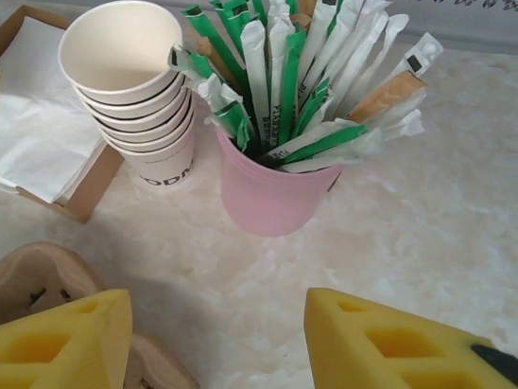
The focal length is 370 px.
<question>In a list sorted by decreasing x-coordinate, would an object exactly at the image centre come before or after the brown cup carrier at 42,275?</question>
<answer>before</answer>
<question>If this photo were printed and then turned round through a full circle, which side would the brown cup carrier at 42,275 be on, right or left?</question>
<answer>left</answer>
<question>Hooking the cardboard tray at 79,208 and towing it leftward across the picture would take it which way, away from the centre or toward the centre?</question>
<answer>away from the centre</answer>
